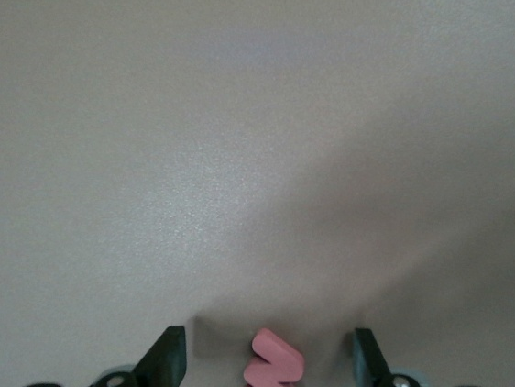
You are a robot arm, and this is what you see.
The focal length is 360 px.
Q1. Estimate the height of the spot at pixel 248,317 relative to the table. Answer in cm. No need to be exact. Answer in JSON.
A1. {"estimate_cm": 0}

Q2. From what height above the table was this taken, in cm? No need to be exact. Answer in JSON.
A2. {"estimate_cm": 15}

